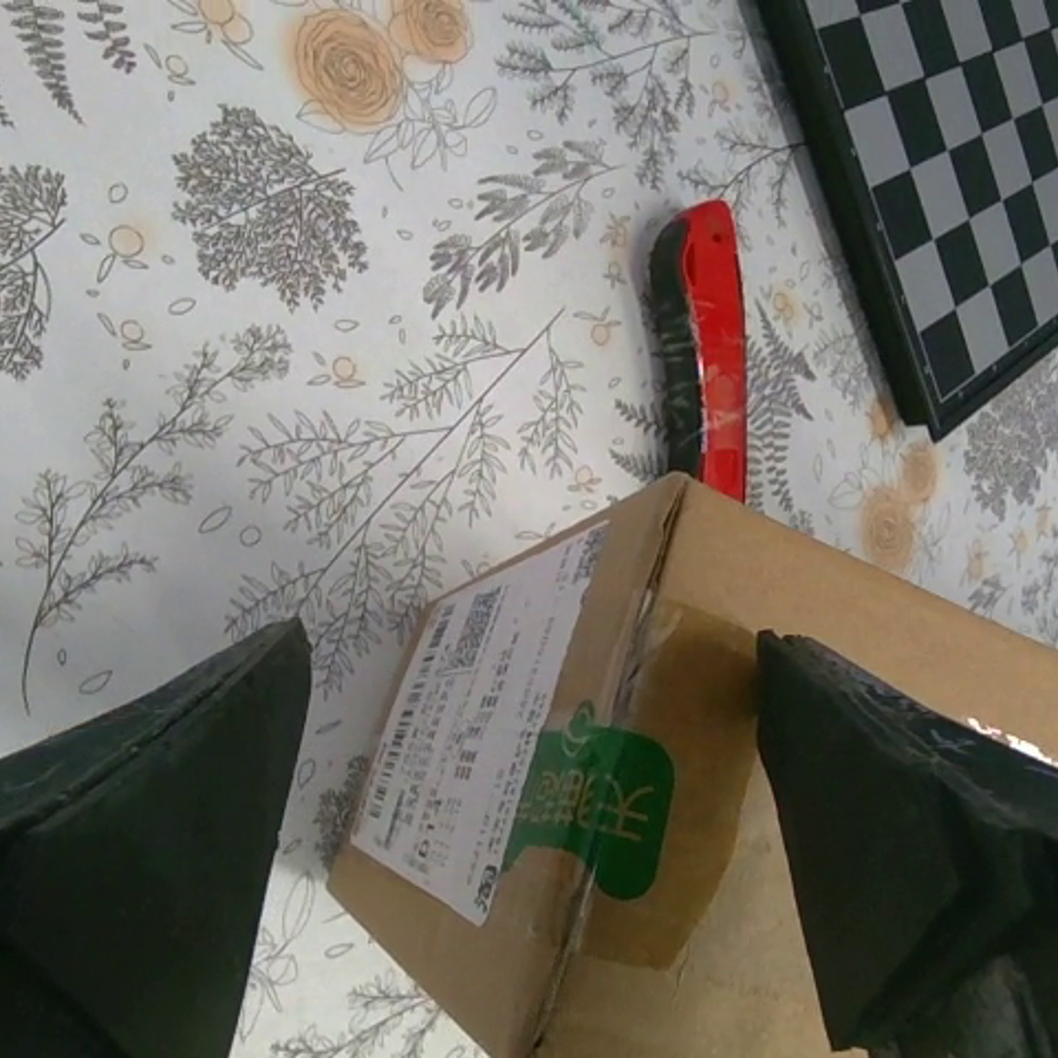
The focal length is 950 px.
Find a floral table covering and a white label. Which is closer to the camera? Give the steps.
Floral table covering: at (131, 353), depth ≈ 26.8 cm
White label: at (468, 717), depth ≈ 21.4 cm
Comparison: 21.4 < 26.8
Answer: white label
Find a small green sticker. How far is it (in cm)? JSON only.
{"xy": [598, 787], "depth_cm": 14.2}
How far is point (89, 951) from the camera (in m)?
0.077
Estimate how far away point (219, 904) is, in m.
0.109
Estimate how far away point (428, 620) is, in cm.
30.0
